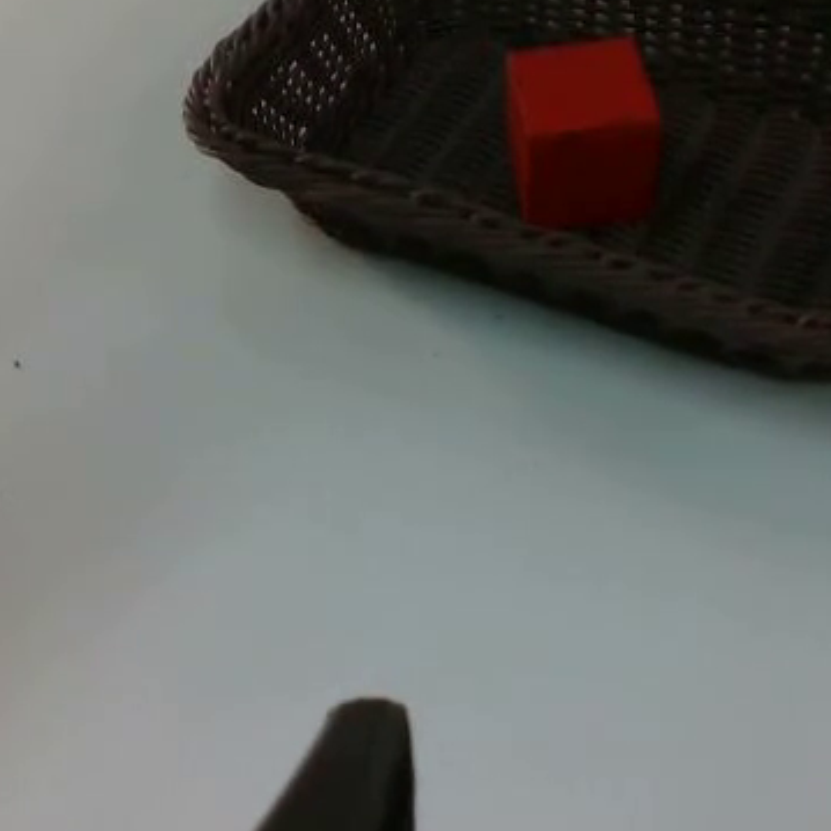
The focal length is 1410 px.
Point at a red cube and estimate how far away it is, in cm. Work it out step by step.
Pixel: (584, 109)
Edges: (576, 46), (595, 223)
Size in pixels = √((595 − 576)² + (223 − 46)²) = 178 px
Actual size ≈ 6.6 cm
Distance = focal length × actual size / size in pixels = 1410 × 6.6 / 178 = 52.3 cm
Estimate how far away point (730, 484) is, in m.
0.477
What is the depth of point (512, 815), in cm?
40.5
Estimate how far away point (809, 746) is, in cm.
41.4
